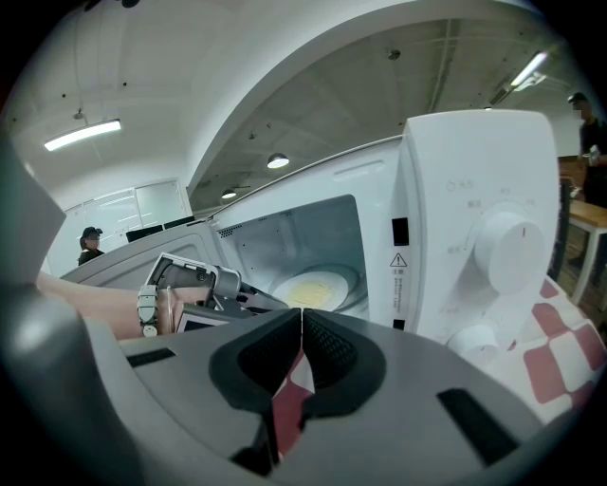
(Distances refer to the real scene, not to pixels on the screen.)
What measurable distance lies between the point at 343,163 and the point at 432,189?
0.068 m

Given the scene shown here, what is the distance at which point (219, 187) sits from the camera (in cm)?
487.0

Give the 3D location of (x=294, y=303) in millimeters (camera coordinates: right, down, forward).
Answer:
(-21, 116, 256)

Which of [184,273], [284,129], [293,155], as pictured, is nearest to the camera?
[184,273]

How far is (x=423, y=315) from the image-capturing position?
0.081 m

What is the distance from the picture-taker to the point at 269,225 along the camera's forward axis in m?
0.409

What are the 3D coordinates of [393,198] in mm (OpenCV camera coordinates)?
(65, -32, 94)

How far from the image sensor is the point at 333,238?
1.419 feet

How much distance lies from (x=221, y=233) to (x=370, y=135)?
5.865 meters

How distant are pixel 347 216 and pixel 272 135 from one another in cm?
425.1

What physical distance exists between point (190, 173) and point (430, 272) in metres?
3.504

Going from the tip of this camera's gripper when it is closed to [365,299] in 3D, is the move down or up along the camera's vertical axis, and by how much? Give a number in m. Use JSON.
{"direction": "down", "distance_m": 0.045}

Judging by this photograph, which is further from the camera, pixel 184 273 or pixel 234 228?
pixel 234 228

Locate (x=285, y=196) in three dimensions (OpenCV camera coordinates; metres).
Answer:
(-0.021, -0.048, 0.148)

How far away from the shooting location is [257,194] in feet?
0.558

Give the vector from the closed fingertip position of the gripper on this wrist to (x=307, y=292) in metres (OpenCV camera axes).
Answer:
(0.011, 0.050, 0.171)

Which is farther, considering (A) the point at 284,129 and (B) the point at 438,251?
(A) the point at 284,129

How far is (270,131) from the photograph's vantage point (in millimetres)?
3165

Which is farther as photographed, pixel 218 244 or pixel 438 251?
pixel 218 244

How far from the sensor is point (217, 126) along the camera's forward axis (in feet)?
4.232

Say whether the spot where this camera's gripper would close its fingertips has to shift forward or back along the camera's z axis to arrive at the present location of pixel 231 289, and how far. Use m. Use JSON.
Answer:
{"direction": "forward", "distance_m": 0.037}

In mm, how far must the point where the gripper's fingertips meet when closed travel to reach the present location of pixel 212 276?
101

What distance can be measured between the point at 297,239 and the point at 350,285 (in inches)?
10.35

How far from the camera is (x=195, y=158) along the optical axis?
1910 millimetres

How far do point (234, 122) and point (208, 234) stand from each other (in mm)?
1761

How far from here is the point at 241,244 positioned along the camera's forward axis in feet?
1.095

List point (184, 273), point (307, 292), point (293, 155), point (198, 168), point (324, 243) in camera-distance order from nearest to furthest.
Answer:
point (184, 273)
point (307, 292)
point (324, 243)
point (198, 168)
point (293, 155)
